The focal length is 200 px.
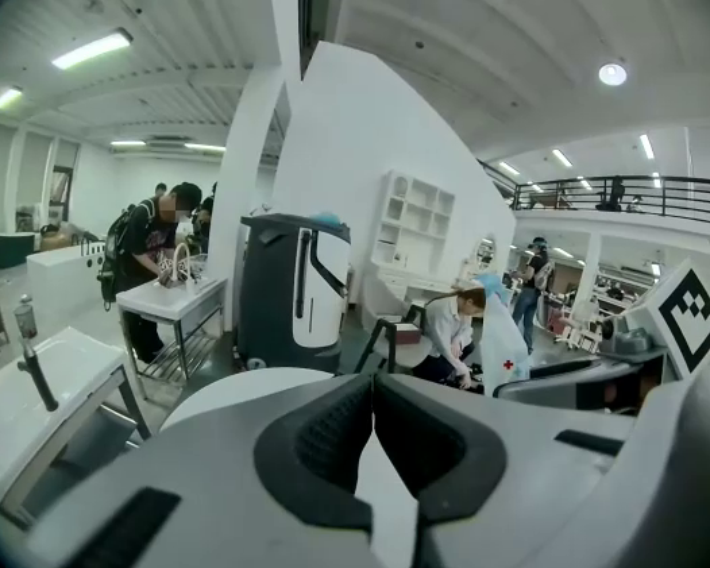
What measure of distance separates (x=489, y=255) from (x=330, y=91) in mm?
3700

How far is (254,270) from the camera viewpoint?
120.0 cm

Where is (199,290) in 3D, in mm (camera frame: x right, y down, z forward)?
(-1071, 55, 1241)

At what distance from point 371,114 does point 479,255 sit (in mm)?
2872

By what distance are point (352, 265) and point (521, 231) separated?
609.0 cm

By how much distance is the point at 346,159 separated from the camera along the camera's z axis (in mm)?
2388

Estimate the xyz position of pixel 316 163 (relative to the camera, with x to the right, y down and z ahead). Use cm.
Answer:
(-51.0, -151.5, 234.4)

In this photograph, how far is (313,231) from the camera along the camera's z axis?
4.024ft

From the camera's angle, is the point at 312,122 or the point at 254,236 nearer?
the point at 254,236

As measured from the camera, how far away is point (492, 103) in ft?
12.231

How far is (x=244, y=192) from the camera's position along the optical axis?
1467mm

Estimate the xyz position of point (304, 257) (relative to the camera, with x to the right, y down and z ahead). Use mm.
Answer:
(-312, -164, 1237)

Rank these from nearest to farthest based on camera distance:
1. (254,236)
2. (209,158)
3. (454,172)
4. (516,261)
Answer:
(254,236)
(454,172)
(209,158)
(516,261)

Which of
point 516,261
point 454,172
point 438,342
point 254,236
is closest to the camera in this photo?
point 254,236

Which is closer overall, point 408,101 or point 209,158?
point 408,101

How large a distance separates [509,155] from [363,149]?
5737mm

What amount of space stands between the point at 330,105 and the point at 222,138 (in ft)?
7.964

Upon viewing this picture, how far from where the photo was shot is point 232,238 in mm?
1518

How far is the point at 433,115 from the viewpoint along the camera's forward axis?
7.843ft

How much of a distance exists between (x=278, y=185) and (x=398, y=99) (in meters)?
2.105

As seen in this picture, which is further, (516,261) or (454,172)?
(516,261)

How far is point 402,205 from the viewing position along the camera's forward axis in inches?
96.43

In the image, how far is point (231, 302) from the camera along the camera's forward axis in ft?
5.424
